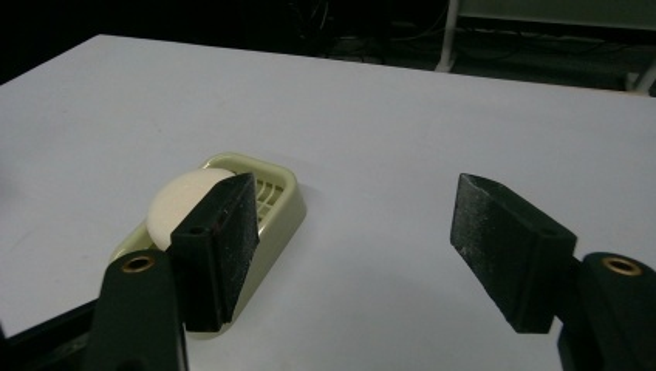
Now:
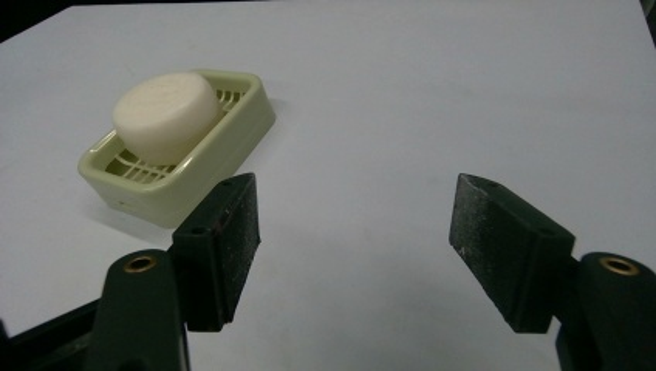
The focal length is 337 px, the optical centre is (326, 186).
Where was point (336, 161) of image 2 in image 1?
[369, 274]
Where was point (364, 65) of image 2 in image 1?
[397, 153]
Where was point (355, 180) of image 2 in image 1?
[389, 302]
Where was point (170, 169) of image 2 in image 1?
hidden
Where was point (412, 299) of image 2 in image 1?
out of view
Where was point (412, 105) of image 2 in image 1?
[447, 212]
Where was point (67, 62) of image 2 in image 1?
[93, 106]
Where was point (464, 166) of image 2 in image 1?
hidden
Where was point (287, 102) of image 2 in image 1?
[318, 190]
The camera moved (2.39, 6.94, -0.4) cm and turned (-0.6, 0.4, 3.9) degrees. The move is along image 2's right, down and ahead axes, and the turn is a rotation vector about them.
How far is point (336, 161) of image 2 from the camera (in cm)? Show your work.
In image 1: (369, 274)
Lens distortion: small
Corrected for the turn = (369, 274) rotated by (0.6, -0.4, -3.9) degrees = (372, 267)
Parallax in y = 267 - 161 = 106 px
Pixels from centre = 267 - 186 = 81 px
Depth = (focal length × move down - pixels from centre × move ahead) / parallax = (337 × 6.94 - 81 × (-0.4)) / 106 = (2338.78 - (-32.4)) / 106 = 2371.18 / 106 = 22.4 cm
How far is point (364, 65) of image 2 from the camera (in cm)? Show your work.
In image 1: (397, 153)
Lens distortion: small
Corrected for the turn = (397, 153) rotated by (0.6, -0.4, -3.9) degrees = (392, 145)
Parallax in y = 145 - 65 = 80 px
Pixels from centre = 145 - 186 = -41 px
Depth = (focal length × move down - pixels from centre × move ahead) / parallax = (337 × 6.94 - (-41) × (-0.4)) / 80 = (2338.78 - 16.4) / 80 = 2322.38 / 80 = 29.0 cm
